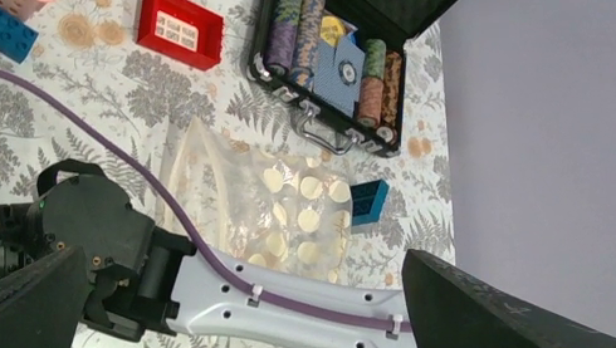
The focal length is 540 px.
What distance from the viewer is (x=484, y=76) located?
108.5cm

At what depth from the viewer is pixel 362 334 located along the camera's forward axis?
1.215 feet

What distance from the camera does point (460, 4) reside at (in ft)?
3.77

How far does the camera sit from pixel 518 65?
3.410 ft

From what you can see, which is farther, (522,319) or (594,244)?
(594,244)

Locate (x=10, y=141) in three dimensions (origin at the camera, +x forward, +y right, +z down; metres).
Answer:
(0.487, -0.283, -0.031)

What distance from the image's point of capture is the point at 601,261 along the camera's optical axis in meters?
0.89

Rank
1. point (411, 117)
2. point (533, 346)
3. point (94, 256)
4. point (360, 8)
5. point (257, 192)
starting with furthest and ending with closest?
point (411, 117)
point (360, 8)
point (257, 192)
point (94, 256)
point (533, 346)

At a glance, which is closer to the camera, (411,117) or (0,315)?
(0,315)

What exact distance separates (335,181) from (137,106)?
0.874ft

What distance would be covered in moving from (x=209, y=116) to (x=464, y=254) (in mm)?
594

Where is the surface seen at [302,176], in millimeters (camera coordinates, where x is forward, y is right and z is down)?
(680, -9, 3)

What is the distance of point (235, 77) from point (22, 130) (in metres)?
0.29

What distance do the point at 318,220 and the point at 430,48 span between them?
57.4 centimetres

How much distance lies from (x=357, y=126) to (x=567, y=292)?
445 mm

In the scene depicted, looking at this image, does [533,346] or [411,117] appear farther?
[411,117]

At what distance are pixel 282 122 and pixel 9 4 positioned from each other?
14.81 inches

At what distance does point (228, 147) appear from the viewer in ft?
2.11

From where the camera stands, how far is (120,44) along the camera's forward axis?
1.947ft

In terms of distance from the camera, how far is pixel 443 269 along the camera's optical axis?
122mm

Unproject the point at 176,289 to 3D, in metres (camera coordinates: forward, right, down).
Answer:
(0.373, -0.094, 0.082)

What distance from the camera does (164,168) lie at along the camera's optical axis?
0.60 metres

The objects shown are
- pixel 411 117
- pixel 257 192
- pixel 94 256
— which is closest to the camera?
pixel 94 256
